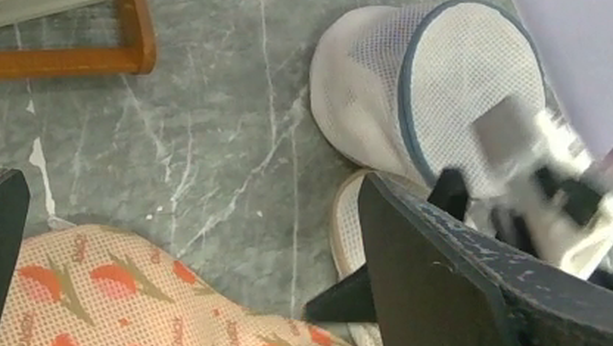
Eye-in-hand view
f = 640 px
- Pixel (227, 55) is less than 24 cm from camera, true?
- no
- So how far away from us is pixel (204, 159) in this picture in cm? Round it.
- 50 cm
- Please tell me the depth of pixel (192, 46) as seen from the camera. (Unit: cm) Round it.
- 53 cm
- What's the range from the camera to pixel (83, 64) in cm? Round it.
- 44 cm
- What's the z-distance of pixel (83, 286) from the camera in cm? Round it.
- 38 cm
